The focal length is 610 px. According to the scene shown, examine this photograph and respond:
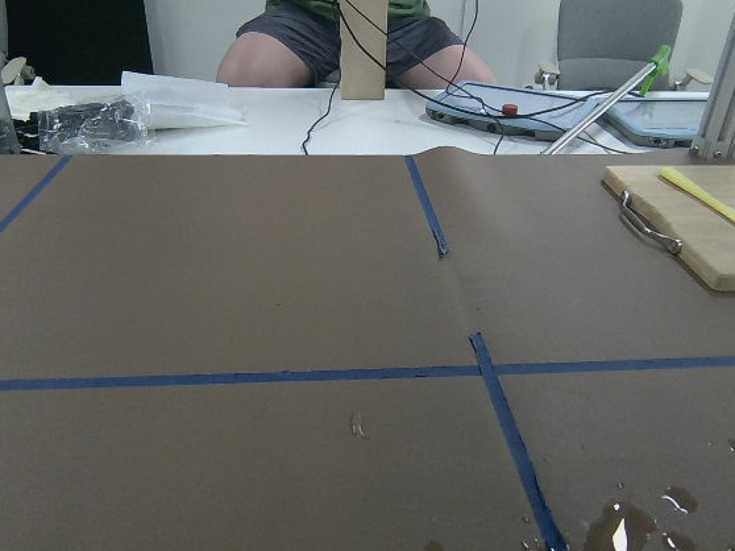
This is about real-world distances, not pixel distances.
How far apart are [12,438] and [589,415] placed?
341 mm

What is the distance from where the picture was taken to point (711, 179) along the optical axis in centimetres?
65.8

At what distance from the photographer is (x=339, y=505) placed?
12.59 inches

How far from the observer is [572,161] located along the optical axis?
2.430 ft

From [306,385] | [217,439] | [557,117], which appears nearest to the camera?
[217,439]

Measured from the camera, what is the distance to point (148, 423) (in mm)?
365

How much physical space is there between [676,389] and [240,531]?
11.25 inches

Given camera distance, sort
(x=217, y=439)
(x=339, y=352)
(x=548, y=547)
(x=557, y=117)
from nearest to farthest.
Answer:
1. (x=548, y=547)
2. (x=217, y=439)
3. (x=339, y=352)
4. (x=557, y=117)

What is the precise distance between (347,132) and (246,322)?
741mm

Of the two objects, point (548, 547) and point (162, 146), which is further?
point (162, 146)

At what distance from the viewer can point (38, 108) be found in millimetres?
1101

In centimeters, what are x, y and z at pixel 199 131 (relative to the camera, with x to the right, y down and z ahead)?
(-30.4, -26.1, 110.7)

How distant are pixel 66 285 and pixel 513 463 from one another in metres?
0.363

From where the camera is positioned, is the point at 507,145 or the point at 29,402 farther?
the point at 507,145

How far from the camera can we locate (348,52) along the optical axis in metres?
1.251

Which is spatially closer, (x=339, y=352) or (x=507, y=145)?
(x=339, y=352)

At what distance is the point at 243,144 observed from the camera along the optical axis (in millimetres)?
1060

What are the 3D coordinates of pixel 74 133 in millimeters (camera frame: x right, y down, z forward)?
(-443, -214, 925)

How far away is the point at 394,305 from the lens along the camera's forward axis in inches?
18.67

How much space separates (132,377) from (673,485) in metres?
0.329

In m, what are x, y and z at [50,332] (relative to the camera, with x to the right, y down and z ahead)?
(-0.224, 0.041, 0.436)

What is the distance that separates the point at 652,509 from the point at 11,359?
1.325 feet

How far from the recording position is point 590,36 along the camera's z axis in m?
2.222
